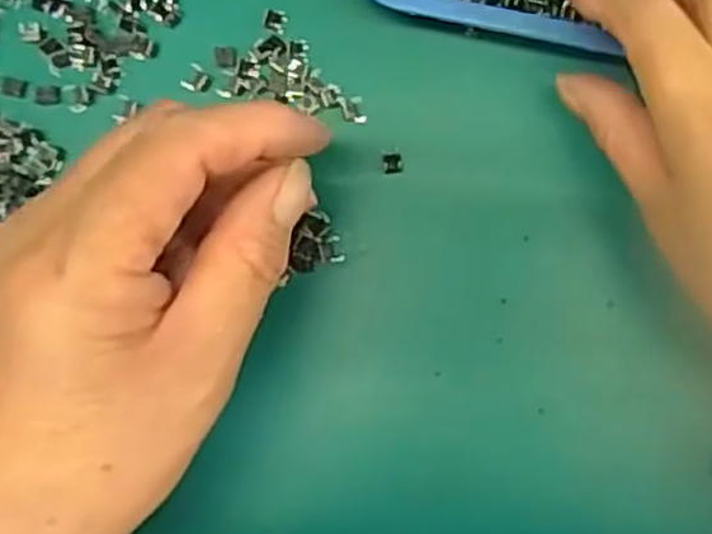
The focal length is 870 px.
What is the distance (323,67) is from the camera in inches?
11.89

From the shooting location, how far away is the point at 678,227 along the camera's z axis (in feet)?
0.771

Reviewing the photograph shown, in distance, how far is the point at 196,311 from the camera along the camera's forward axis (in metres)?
0.221

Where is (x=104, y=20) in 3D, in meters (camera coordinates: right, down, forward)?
(-0.082, -0.084, 0.304)

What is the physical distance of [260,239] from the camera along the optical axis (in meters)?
0.228

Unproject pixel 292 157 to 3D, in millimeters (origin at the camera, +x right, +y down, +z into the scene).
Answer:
(-15, -29, 234)

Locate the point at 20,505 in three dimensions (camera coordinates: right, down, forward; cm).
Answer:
(-6.9, 4.9, 21.5)

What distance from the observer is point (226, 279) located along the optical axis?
22.4 cm

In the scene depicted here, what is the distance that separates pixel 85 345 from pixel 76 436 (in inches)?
0.82

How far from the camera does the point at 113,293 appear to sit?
205 millimetres

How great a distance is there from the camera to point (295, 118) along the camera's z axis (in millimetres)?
229

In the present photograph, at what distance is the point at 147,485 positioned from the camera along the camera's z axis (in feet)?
0.744

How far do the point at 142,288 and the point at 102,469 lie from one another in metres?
0.041

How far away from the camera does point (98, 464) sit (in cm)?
21.6

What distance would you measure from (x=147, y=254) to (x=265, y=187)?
36 mm

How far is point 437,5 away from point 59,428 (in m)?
0.166
